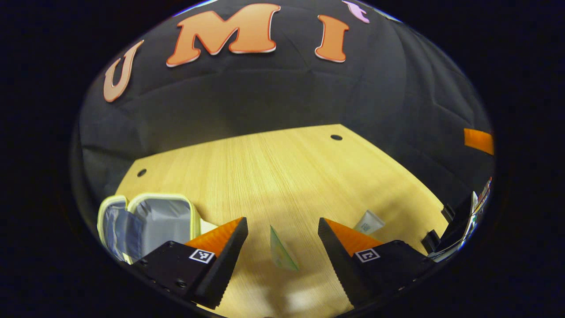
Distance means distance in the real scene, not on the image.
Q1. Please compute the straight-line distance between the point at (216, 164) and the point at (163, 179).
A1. 8.7 inches

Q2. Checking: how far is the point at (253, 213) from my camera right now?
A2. 11.5 inches

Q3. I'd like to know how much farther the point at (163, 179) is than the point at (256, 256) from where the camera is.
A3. 6.5 inches

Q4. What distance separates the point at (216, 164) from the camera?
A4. 17.6 inches

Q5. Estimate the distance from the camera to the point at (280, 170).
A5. 16.6 inches

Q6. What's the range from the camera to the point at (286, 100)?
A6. 20.1 inches

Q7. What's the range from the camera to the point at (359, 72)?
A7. 18.4 inches

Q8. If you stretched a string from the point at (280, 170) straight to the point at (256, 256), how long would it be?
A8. 11.0 inches

